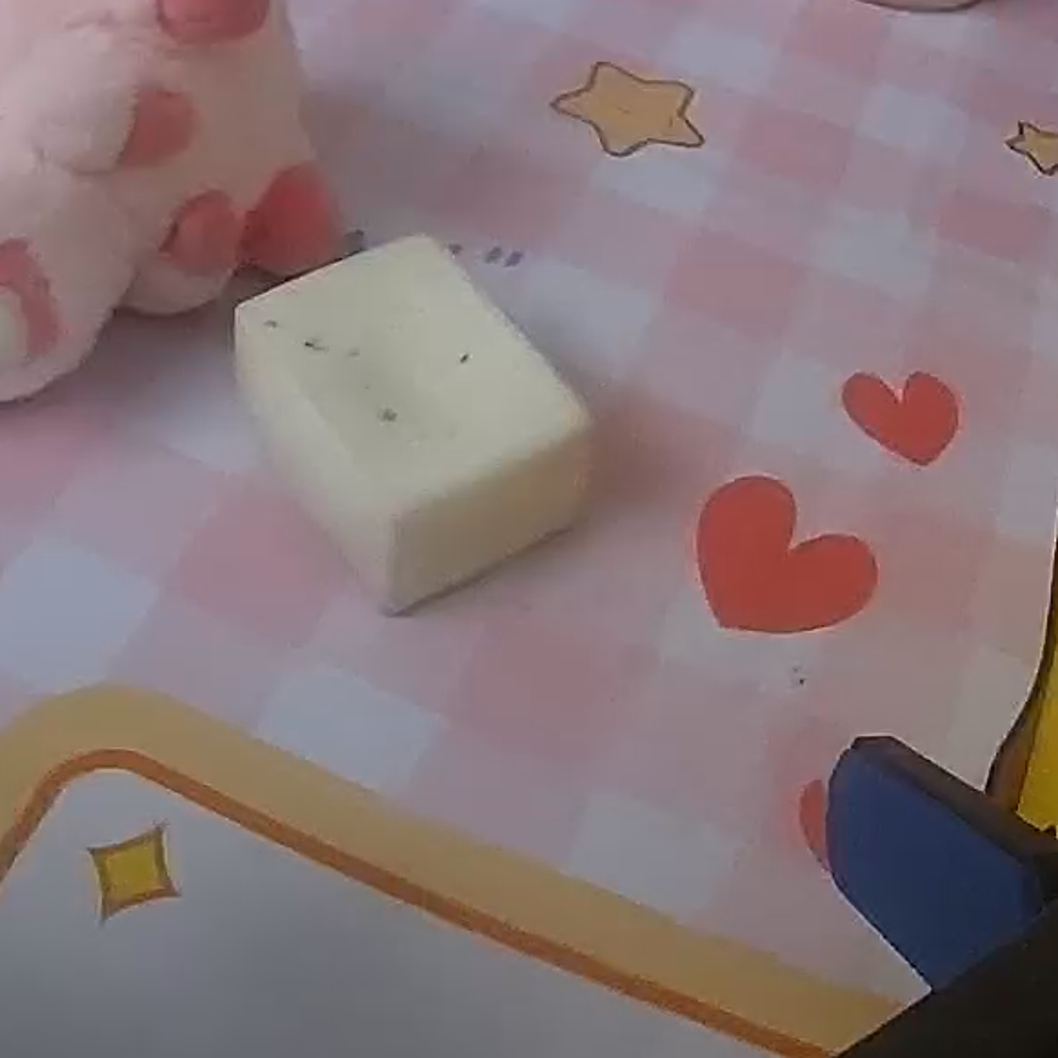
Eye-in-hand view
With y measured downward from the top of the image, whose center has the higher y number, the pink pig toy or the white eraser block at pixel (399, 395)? the white eraser block
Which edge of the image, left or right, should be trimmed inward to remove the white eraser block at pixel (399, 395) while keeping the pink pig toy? right
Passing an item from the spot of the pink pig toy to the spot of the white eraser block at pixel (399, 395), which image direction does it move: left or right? right
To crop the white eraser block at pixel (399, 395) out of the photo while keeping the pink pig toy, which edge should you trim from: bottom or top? bottom
